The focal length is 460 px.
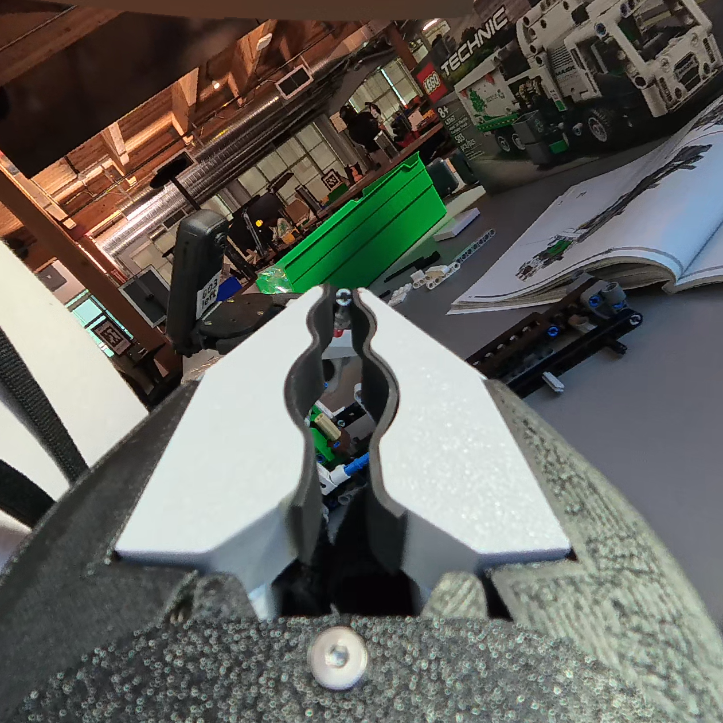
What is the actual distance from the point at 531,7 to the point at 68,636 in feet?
1.691

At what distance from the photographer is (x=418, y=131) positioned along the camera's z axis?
4898mm

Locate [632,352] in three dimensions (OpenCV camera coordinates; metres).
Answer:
(0.123, -0.005, 0.216)

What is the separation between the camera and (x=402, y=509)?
0.071 m

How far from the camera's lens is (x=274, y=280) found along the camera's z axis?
0.689 meters

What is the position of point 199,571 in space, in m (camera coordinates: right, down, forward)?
(-0.022, 0.028, 0.063)

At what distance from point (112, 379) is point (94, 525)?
0.702 feet

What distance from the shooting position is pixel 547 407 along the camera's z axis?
0.734ft

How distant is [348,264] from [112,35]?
425.5cm

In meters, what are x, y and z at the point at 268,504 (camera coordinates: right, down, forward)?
(-0.014, 0.021, 0.071)

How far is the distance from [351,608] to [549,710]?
0.156 m

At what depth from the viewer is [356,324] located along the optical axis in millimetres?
126

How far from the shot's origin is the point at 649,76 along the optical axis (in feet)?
1.193

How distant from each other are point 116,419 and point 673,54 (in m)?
0.454

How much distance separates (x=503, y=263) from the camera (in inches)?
15.71

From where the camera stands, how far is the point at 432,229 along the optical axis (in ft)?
2.321

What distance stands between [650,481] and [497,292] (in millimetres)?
217

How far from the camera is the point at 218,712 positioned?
0.154 feet
